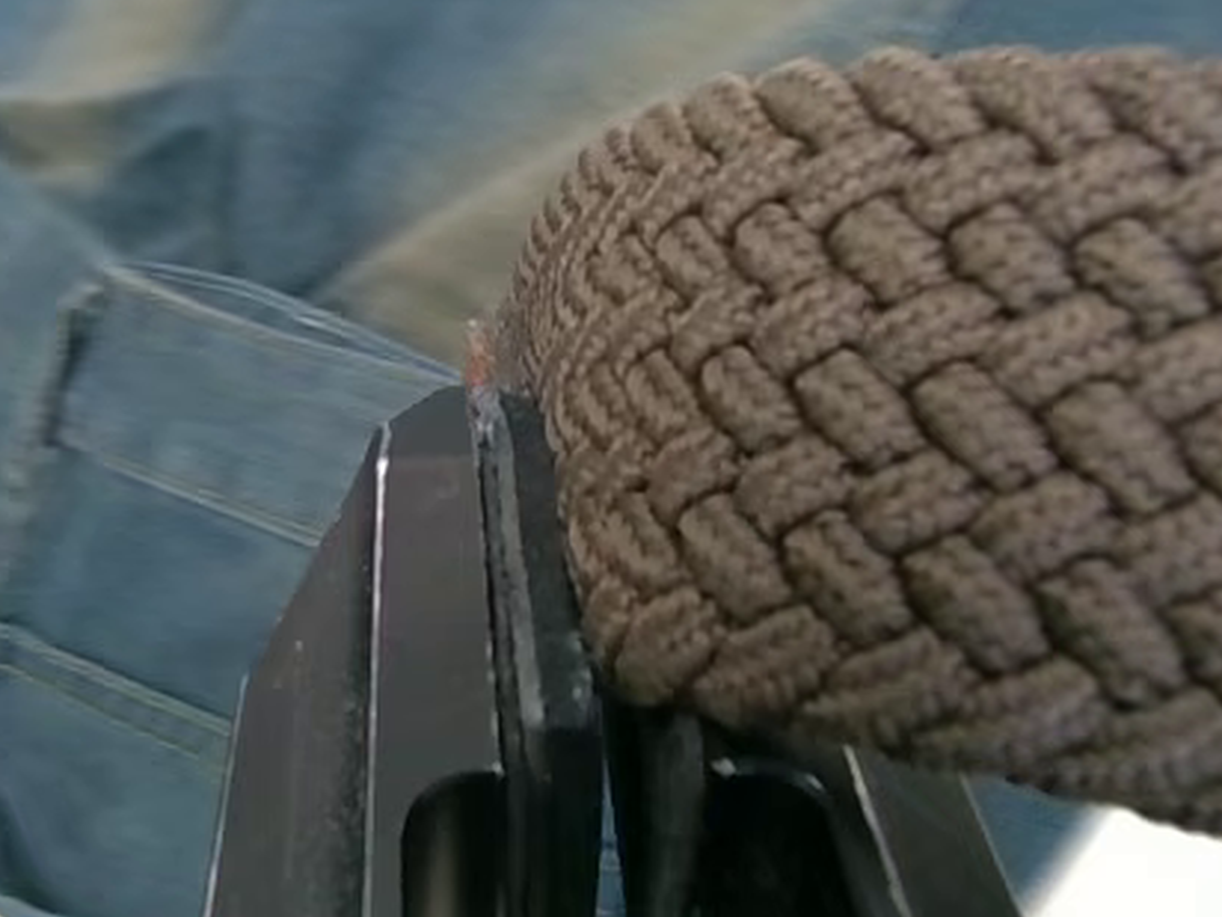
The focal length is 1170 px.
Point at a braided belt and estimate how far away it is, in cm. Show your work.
Location: (956, 494)
Endpoints: (965, 54), (965, 770)
Size in the image = 770 − 54 = 716 px
Actual size ≈ 3.6 cm
Depth = focal length × actual size / size in the image = 1170 × 3.6 / 716 = 5.9 cm
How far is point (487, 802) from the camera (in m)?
0.059
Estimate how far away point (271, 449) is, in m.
0.275
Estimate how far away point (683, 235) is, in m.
0.065
